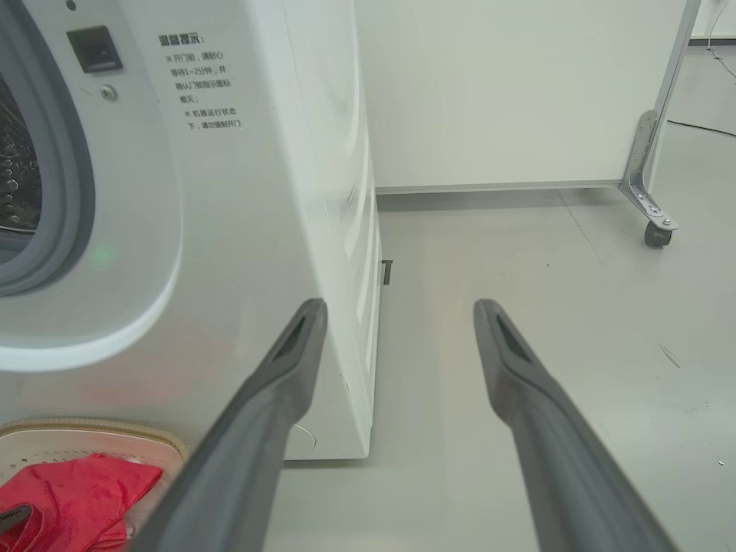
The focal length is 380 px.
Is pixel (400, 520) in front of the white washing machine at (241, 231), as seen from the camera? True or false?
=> false
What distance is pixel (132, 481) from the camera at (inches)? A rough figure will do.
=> 15 inches
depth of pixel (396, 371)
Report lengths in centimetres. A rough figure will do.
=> 57 centimetres
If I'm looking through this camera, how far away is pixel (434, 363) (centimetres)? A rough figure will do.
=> 58 centimetres
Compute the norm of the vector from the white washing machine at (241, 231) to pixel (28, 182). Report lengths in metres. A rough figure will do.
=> 0.18 metres
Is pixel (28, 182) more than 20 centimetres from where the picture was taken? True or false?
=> true
